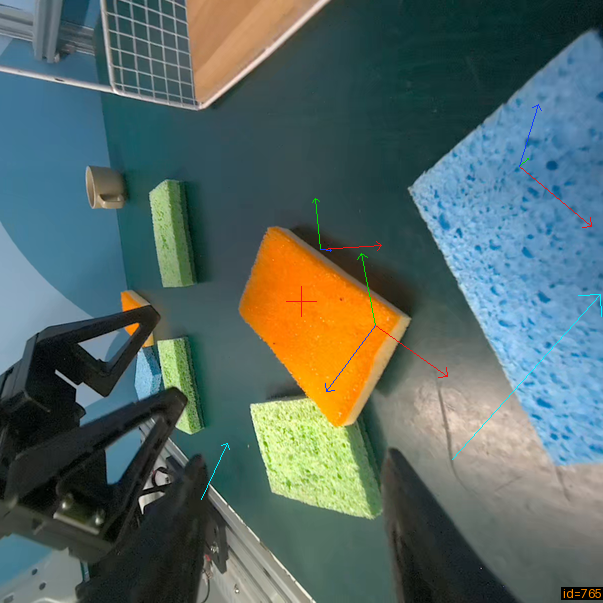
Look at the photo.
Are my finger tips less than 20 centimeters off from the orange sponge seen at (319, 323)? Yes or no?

yes

